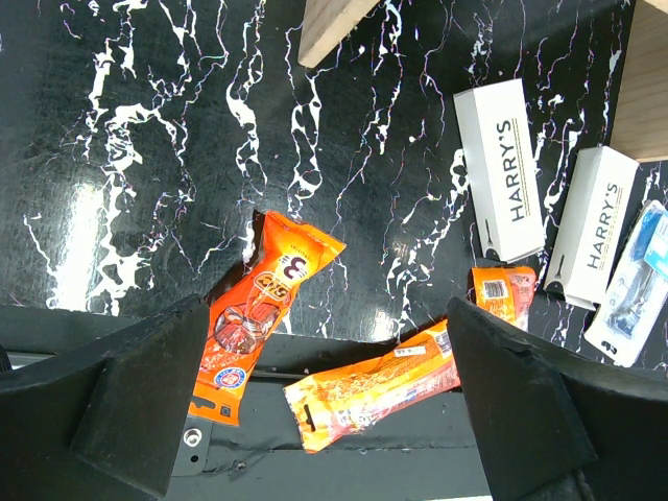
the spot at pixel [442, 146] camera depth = 39 centimeters
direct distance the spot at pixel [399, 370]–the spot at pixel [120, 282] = 25 centimeters
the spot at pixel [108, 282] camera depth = 30 centimeters
